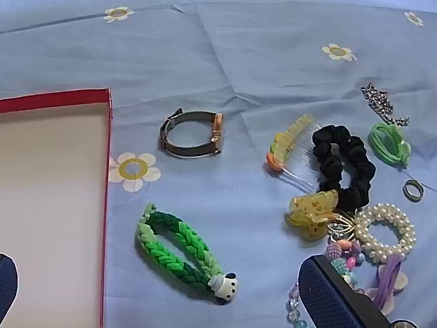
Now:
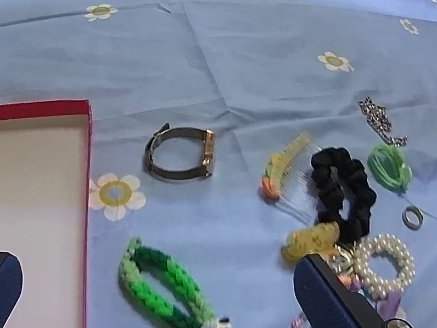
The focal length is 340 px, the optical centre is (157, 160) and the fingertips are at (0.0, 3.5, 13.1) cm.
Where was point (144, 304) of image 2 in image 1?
[157, 260]
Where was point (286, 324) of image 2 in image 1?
[290, 283]
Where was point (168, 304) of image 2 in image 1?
[179, 260]
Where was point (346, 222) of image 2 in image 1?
[345, 190]
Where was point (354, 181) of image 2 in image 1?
[354, 155]
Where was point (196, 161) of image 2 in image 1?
[206, 140]
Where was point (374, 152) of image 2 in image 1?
[373, 130]
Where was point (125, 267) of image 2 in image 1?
[141, 229]
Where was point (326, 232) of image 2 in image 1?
[326, 198]
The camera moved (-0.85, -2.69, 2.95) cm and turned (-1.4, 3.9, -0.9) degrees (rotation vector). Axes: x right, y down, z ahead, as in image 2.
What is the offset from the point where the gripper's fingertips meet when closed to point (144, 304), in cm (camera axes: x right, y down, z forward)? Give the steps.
Same point in image 1: (157, 260)
Lens distortion: too large to triangulate
Depth ≈ 20.2 cm
Right of the camera ≈ -0.9 cm
Down from the camera ≈ 9.1 cm
Offset = (right, down, depth) - fingertips = (-0.9, 9.1, 20.2) - (0.0, 3.5, 13.1) = (-0.9, 5.6, 7.1) cm
Would closing now pinch that exact spot? no
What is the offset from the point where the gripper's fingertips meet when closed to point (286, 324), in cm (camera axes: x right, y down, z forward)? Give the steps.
Same point in image 1: (290, 283)
Lens distortion: too large to triangulate
Depth ≈ 20.0 cm
Right of the camera ≈ 8.8 cm
Down from the camera ≈ 11.2 cm
Offset = (right, down, depth) - fingertips = (8.8, 11.2, 20.0) - (0.0, 3.5, 13.1) = (8.8, 7.7, 6.9) cm
Would closing now pinch that exact spot? no
